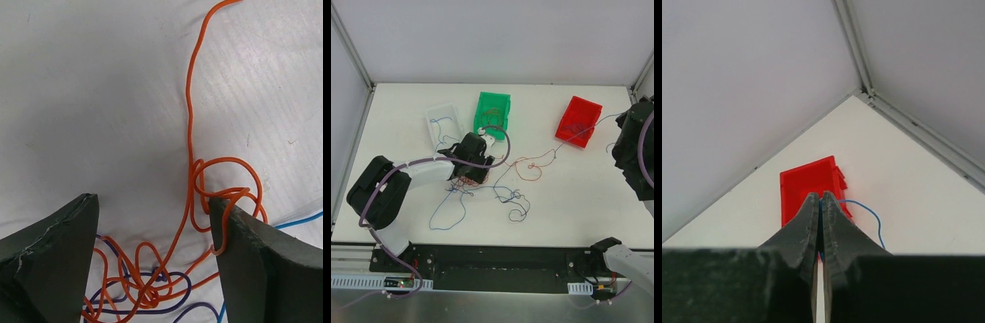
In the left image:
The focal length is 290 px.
Input: Checking: how far is the surface at (238, 99) from my camera right now in cm? No need to be exact. Format: JSON
Output: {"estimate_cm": 14}
Input: how far is it the orange knot at (149, 290) to the surface at (111, 210)
I need it in cm. No need to be exact. Format: JSON
Output: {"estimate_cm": 5}
Input: I'd like to know which is nearer the camera: the surface at (297, 291) or the surface at (171, 81). Format: JSON
Output: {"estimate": "surface at (297, 291)"}
